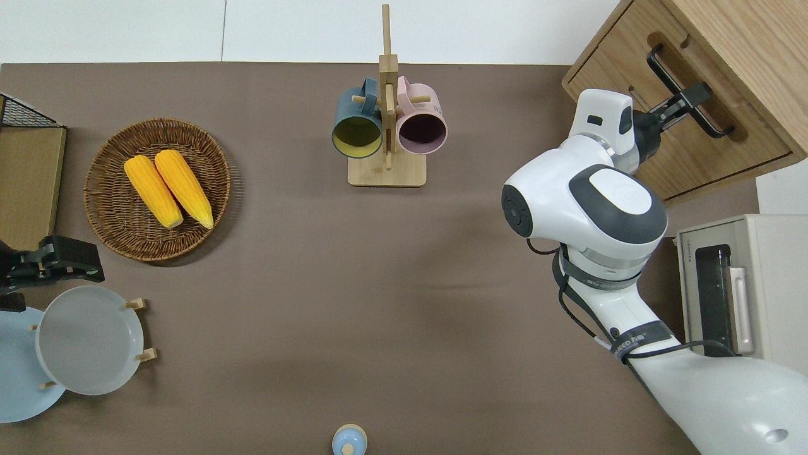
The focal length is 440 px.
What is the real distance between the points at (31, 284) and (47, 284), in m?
0.014
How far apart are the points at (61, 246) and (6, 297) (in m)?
0.132
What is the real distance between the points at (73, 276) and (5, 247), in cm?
7.4
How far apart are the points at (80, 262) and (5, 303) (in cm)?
12.4
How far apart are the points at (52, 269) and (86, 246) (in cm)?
3.8
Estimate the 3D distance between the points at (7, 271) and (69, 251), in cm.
5.0
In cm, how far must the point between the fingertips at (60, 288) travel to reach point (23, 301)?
4.2
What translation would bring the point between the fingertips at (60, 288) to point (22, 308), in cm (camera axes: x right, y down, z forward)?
-3.6, 2.1, -1.1
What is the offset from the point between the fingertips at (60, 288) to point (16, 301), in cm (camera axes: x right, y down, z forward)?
-3.9, 1.3, -1.6
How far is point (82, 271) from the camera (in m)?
0.477
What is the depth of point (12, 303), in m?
0.496
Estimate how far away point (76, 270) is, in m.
0.473
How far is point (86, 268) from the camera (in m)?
0.467
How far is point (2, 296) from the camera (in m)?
0.487
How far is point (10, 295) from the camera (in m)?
0.498
